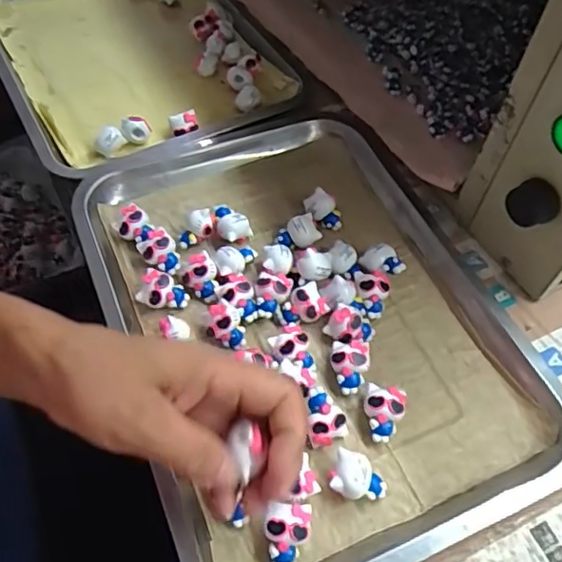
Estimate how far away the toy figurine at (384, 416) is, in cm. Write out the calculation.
Endpoints: (375, 384), (375, 443)
Real span ≈ 3.8 cm
Span in pixels = 443 - 384 = 59 px
Focal length ≈ 580 px
Distance = focal length · real span / span in pixels = 580 · 3.8 / 59 = 37.4 cm
